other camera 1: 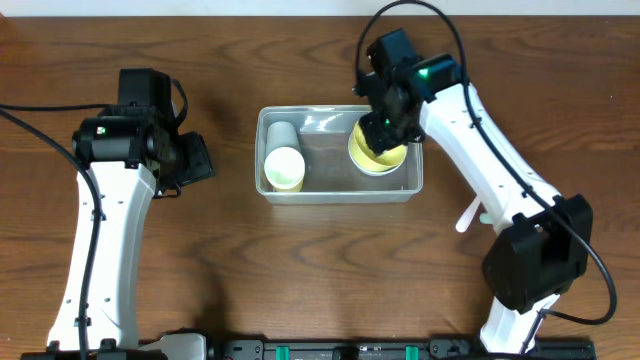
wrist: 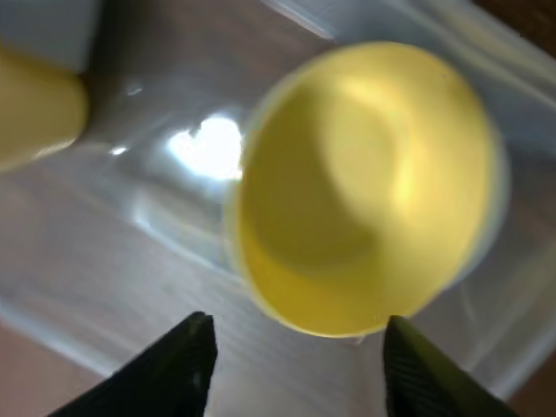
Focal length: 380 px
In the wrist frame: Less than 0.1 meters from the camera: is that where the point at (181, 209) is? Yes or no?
no
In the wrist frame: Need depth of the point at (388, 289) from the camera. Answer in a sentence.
The camera is 0.181 meters from the point at (388, 289).
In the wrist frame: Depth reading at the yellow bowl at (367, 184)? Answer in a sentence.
Its depth is about 0.195 meters.
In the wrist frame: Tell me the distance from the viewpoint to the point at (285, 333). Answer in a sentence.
Its depth is about 0.259 meters.
